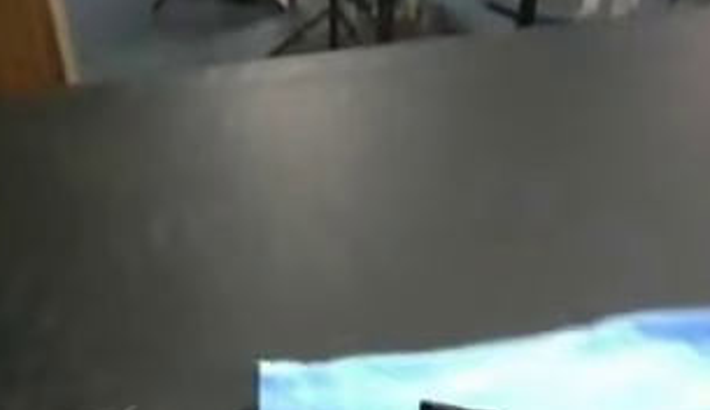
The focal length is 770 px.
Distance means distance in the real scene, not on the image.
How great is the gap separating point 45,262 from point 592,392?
280 millimetres

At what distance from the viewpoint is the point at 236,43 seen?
2830 mm

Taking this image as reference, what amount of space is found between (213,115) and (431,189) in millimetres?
179

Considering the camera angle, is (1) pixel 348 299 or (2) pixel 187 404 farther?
(1) pixel 348 299

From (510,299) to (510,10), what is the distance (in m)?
2.75

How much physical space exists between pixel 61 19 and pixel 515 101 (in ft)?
2.13

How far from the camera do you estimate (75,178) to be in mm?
479

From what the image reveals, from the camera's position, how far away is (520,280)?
15.94 inches

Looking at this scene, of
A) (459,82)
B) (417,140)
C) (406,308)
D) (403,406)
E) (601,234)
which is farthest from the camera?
(459,82)

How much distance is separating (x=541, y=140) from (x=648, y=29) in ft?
0.82

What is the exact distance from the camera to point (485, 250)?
0.43 m

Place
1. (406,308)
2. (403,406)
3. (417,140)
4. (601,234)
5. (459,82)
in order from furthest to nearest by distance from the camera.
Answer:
(459,82) → (417,140) → (601,234) → (406,308) → (403,406)

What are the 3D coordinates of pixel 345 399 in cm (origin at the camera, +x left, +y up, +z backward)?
(0.4, -8.1, -31.7)

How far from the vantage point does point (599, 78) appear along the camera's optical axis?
2.065ft

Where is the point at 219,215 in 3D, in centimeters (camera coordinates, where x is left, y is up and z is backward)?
(8.0, -0.6, -44.7)

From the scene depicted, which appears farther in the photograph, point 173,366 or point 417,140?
point 417,140

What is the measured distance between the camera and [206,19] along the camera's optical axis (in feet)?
10.05

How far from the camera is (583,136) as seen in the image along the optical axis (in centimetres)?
54.5

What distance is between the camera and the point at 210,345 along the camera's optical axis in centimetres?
35.1

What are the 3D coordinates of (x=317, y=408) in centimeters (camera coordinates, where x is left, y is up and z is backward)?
(1.6, -8.4, -31.2)

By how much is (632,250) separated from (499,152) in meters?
0.12

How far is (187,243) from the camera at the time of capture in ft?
1.38
